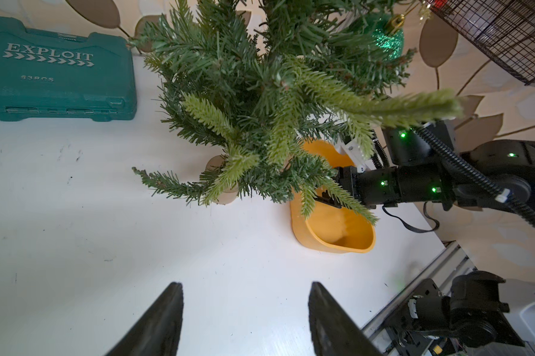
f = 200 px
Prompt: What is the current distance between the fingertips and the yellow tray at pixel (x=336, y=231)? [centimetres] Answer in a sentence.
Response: From the end effector fingertips to the yellow tray at pixel (x=336, y=231) it is 40.8 centimetres.

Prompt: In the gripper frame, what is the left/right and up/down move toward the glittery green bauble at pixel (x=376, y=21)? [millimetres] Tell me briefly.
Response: Move the gripper 100 millimetres right and 120 millimetres up.

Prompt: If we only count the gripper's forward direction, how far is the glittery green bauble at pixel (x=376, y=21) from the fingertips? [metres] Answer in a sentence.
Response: Along the tool axis, the glittery green bauble at pixel (x=376, y=21) sits beyond the tool tip by 0.128 metres.

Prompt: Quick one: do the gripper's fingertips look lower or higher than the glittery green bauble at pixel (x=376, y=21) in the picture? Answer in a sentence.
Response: In the picture, the gripper's fingertips appear lower than the glittery green bauble at pixel (x=376, y=21).

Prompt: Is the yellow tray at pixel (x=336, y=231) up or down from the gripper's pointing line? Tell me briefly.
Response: It's down in the gripper's frame.

